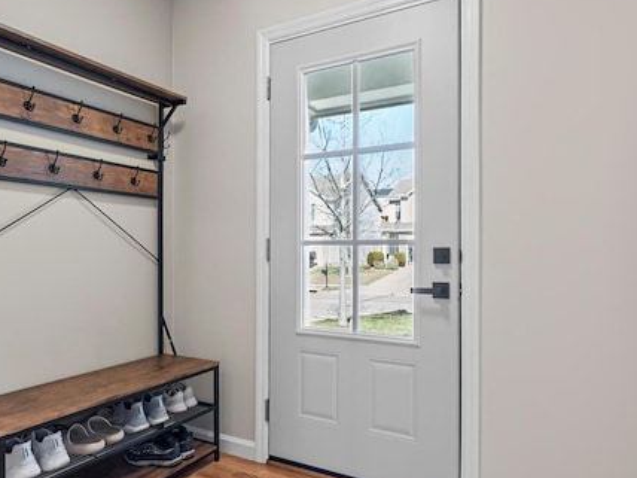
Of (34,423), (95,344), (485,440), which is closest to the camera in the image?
(34,423)

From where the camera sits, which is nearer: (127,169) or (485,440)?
(485,440)

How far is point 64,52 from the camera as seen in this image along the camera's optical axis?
1.95 meters

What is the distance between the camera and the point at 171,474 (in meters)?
2.16

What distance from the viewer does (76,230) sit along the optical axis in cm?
222

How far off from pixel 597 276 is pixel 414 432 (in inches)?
37.2

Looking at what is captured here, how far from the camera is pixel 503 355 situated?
1.86 metres

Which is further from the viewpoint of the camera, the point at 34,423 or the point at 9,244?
the point at 9,244

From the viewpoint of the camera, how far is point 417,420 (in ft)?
6.67

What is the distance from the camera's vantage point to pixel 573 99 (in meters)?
1.76

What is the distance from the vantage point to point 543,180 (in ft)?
5.92

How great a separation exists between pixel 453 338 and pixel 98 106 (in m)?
1.93

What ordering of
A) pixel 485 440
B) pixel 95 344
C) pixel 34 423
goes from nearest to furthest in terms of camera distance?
pixel 34 423 < pixel 485 440 < pixel 95 344

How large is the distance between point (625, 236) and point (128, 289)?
2177 millimetres

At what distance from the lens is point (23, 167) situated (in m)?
2.00

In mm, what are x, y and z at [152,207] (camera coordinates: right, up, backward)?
(-883, 165, -2612)

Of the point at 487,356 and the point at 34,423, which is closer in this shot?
the point at 34,423

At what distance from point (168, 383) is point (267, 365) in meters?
0.49

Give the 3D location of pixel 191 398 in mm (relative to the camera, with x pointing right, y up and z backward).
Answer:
(-630, -789, -2414)

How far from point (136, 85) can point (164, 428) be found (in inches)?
61.9

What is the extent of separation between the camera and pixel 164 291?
2.68 m

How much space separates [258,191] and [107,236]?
2.48ft

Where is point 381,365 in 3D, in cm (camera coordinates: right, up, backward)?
(27, -55, -212)
